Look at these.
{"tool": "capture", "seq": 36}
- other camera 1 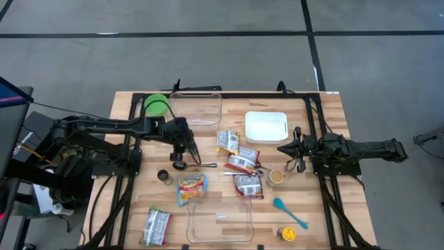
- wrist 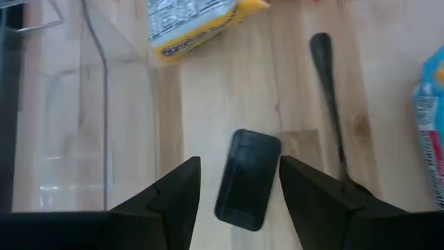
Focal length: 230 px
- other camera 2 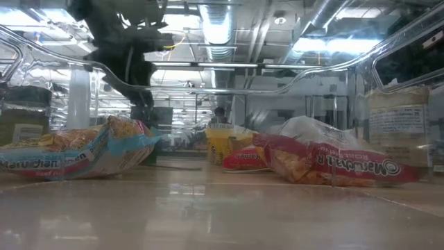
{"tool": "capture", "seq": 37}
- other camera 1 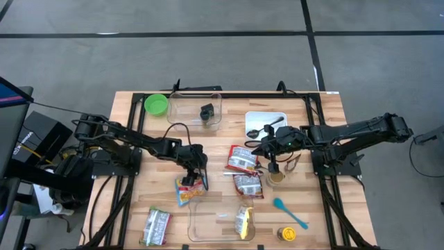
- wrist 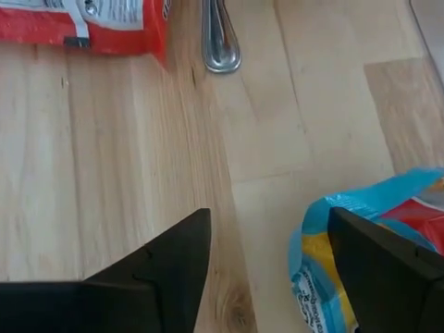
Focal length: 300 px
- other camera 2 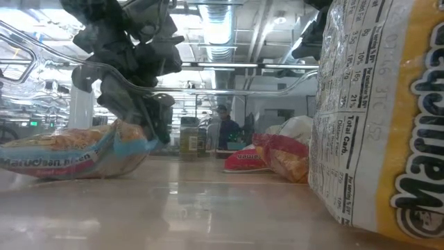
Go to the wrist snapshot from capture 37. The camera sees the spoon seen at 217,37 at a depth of 0.173 meters.
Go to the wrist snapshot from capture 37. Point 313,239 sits 0.107 meters from the camera.
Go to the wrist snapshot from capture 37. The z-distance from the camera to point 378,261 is 0.071 meters.
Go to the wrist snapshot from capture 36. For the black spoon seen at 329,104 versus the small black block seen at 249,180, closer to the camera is the small black block.
